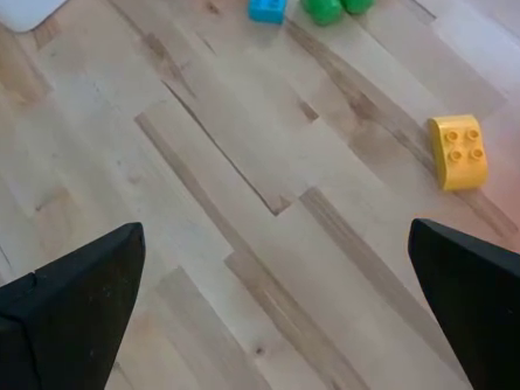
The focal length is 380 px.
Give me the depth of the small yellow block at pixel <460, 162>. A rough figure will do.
30 centimeters.
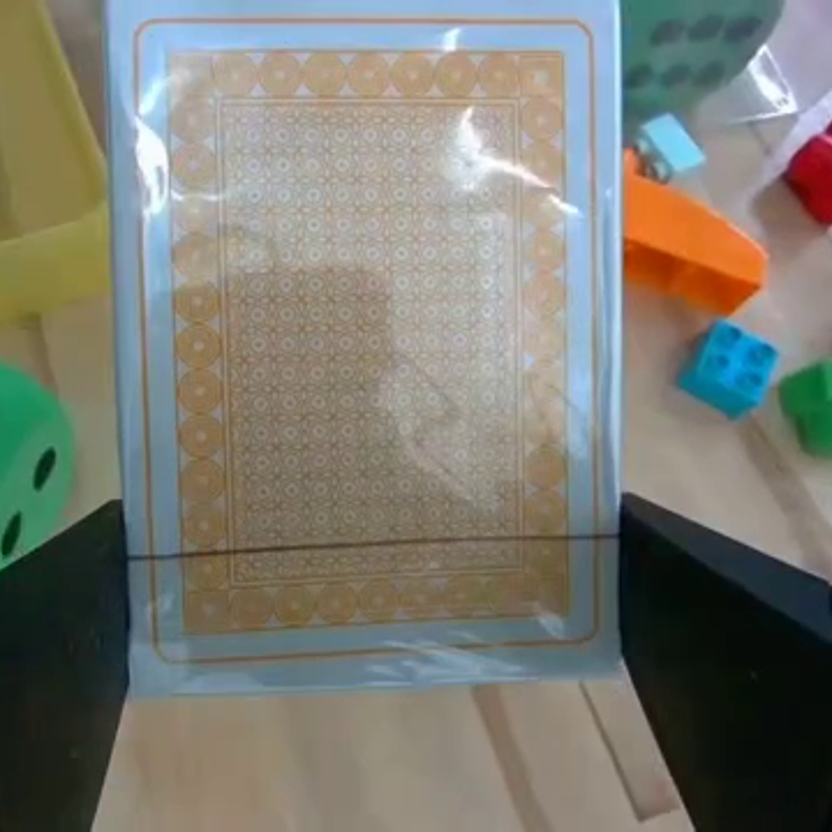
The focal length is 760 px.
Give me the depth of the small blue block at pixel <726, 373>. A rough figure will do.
34 centimeters.
